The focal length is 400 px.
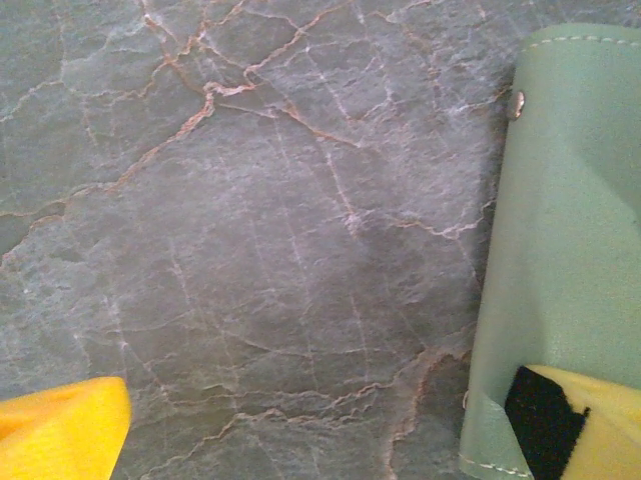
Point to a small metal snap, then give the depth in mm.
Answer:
(517,103), 89 mm

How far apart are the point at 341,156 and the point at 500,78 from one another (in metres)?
0.05

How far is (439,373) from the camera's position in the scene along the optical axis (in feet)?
0.34

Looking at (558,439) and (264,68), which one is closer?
(558,439)

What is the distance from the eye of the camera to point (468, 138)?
10.3cm

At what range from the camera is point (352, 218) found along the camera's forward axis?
10.5 centimetres

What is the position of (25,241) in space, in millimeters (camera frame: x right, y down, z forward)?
(-86, 0, 115)

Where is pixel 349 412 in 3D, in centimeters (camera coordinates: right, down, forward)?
(0.9, 4.6, 10.5)

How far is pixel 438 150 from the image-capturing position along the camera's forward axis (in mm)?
103

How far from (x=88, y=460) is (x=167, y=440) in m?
0.03

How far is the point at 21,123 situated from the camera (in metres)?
0.12

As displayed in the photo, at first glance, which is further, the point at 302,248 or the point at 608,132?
the point at 302,248

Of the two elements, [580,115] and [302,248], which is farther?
[302,248]

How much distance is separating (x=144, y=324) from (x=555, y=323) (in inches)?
4.12

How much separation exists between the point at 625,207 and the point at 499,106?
0.126ft

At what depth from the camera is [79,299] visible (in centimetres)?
11.3

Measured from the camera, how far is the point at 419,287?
0.339 ft

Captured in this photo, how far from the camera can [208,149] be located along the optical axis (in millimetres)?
110
